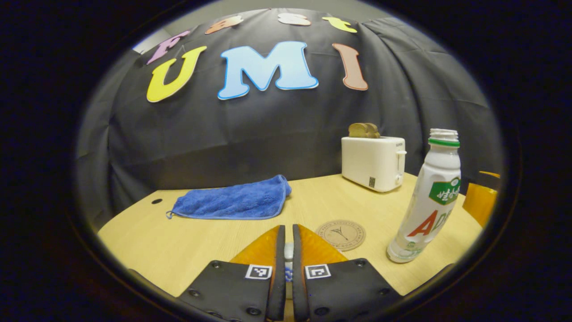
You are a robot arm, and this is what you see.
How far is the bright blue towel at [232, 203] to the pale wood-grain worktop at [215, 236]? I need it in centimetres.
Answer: ~12.6 centimetres.
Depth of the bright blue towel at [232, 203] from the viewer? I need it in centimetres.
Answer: ~35.9 centimetres.
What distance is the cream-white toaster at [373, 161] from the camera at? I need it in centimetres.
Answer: ~35.7 centimetres.
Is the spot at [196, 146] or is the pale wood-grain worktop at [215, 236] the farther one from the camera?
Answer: The spot at [196, 146].
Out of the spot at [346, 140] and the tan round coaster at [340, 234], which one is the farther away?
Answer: The spot at [346, 140].
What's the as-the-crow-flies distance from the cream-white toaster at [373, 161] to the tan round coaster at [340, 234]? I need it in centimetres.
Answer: ~25.6 centimetres.
